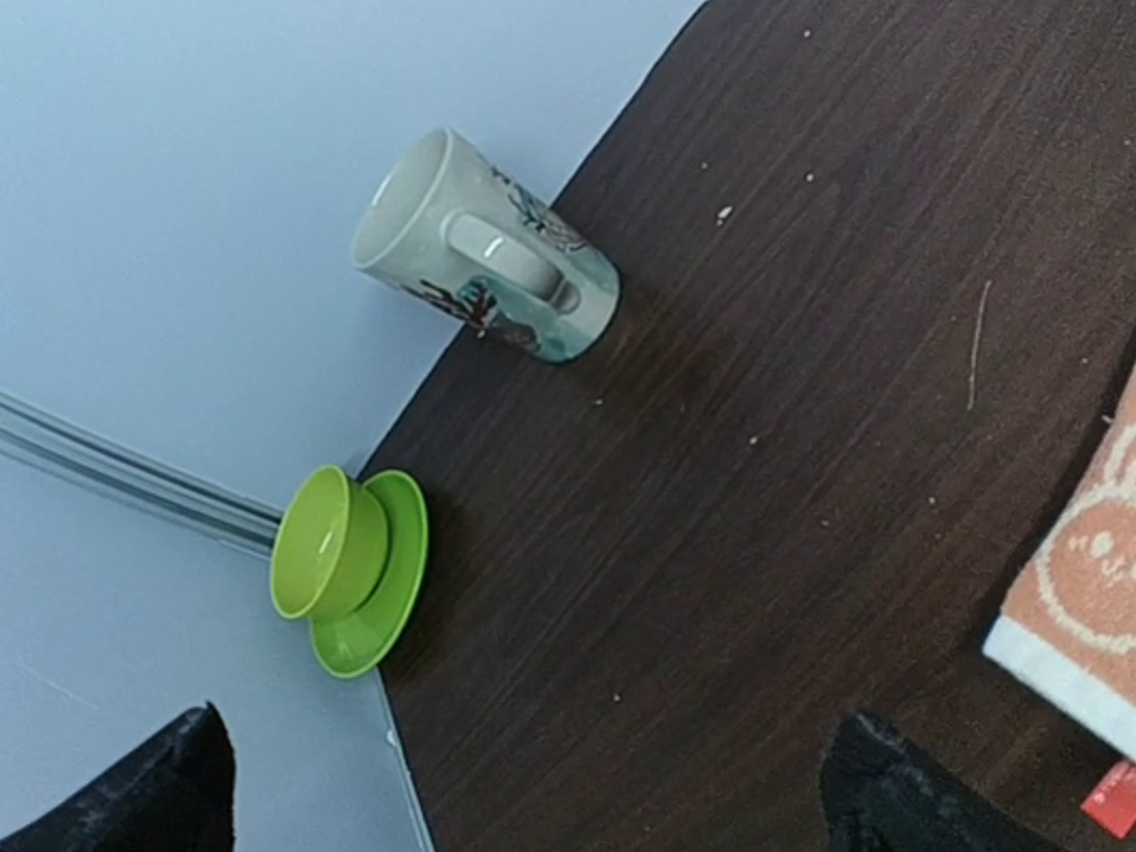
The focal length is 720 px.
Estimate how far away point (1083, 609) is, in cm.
16.3
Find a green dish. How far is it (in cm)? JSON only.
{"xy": [357, 641], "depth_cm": 46.3}
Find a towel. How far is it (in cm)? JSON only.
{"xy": [1087, 630], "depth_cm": 15.9}
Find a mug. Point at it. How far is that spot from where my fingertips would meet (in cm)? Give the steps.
Where the fingertips would meet: at (528, 762), depth ≈ 9.3 cm
Mug: at (451, 231), depth ≈ 32.8 cm
Ahead = object depth - fingertip depth = 32.8 - 9.3 = 23.5 cm
Right of the fingertips ≈ -3.3 cm
Down from the fingertips ≈ -12.7 cm
Distance = √(ahead² + right² + down²) = √(23.5² + (-3.3)² + (-12.7)²) = 26.9 cm
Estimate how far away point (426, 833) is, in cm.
35.0
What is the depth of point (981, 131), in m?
0.27
